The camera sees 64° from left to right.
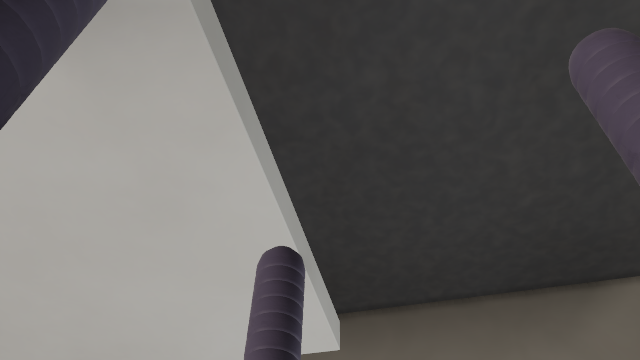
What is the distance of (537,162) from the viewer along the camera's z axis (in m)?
1.466

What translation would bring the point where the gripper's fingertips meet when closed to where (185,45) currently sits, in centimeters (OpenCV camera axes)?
(-12.0, -9.3, 29.6)

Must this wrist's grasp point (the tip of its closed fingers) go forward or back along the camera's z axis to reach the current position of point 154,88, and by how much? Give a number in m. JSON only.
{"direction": "forward", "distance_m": 0.325}

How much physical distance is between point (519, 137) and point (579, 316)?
0.760 m

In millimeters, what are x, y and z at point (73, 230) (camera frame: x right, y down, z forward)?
(-289, 59, 595)

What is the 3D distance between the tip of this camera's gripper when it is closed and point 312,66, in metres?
1.165

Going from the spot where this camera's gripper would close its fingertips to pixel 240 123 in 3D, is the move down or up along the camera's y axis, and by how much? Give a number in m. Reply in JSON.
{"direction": "up", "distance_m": 0.033}

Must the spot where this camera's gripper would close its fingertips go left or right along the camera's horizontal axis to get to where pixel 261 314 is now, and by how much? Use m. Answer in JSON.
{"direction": "left", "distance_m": 0.022}

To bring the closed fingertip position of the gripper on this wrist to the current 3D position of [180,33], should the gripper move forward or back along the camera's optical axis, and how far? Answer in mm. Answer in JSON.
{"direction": "forward", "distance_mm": 289}

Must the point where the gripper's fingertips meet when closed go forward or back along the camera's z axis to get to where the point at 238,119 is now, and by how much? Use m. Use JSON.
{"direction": "forward", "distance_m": 0.346}

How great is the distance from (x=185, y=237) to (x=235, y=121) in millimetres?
185

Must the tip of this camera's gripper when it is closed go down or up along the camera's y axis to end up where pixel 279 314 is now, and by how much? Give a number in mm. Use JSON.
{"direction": "down", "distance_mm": 62}

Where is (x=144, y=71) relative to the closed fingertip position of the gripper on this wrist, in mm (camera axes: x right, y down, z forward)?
(-161, -75, 313)

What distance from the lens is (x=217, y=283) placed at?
658 mm

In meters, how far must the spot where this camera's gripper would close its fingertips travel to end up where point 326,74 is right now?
1.175

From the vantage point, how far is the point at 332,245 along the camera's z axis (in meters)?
1.726

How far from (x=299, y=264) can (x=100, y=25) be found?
347 mm

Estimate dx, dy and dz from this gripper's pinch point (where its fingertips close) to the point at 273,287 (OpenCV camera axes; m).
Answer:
(-0.019, 0.056, 0.021)

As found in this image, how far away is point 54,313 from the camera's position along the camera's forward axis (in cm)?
71.2

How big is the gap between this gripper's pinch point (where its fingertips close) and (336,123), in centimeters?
125.7
